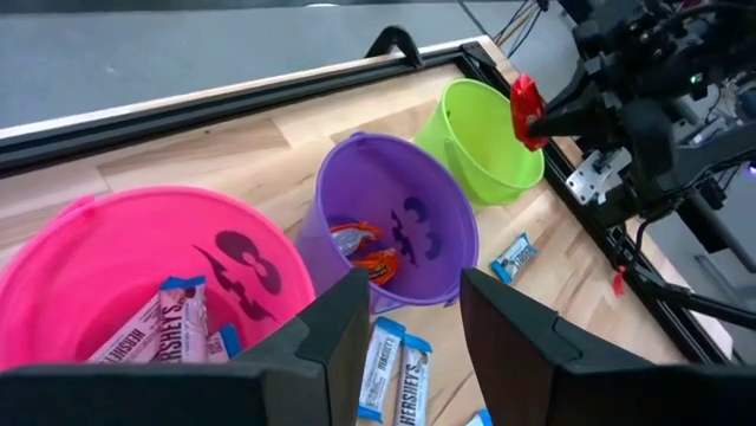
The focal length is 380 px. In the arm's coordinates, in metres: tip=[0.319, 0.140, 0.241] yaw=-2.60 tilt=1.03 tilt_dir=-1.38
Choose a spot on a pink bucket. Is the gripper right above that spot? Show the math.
Pink bucket: pixel (71, 256)
Spot straight below the gripper: (236, 398)
Gap right in the image: about -0.114 m
Gap up in the image: about 0.050 m
Image right, in the arm's axes = (cos(yaw), sin(yaw)) = (cos(-2.60), sin(-2.60)) = (-0.857, -0.516)
Image up, in the arm's axes = (-sin(yaw), cos(yaw)) = (0.516, -0.857)
Move = gap right * image right + gap up * image up = -0.114 * (-0.857, -0.516) + 0.050 * (0.516, -0.857) = (0.123, 0.016) m
Goal = tip + move = (0.319, 0.140) + (0.123, 0.016) = (0.442, 0.156) m
Length of the move = sqrt(0.123^2 + 0.016^2) = 0.124 m
Lined up (within 0.02 m)? 0.124 >= 0.02, so no
